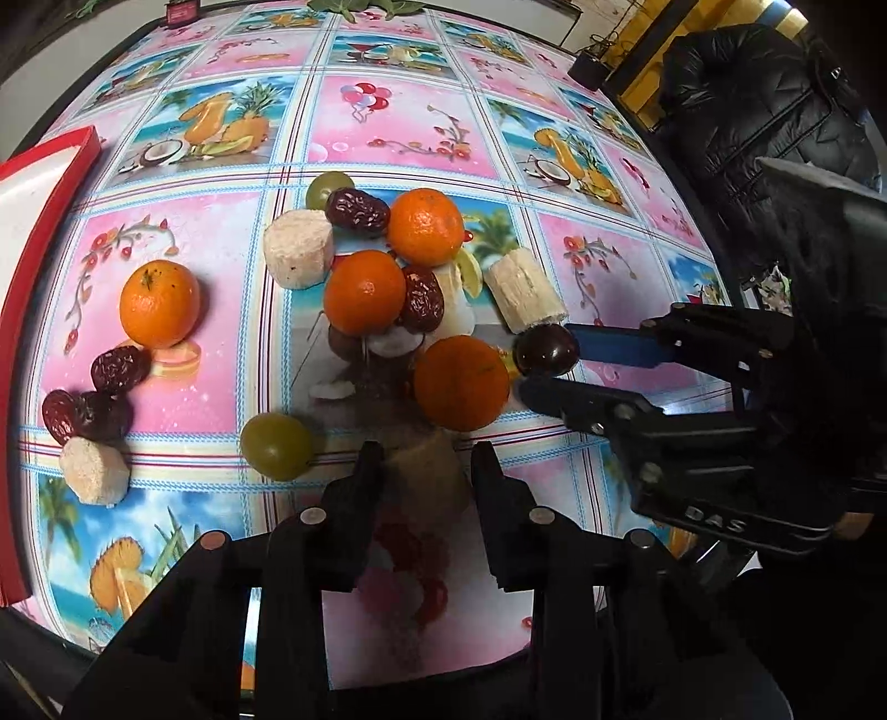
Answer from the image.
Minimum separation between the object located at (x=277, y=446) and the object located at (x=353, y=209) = 3.0 inches
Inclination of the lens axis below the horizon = 64°
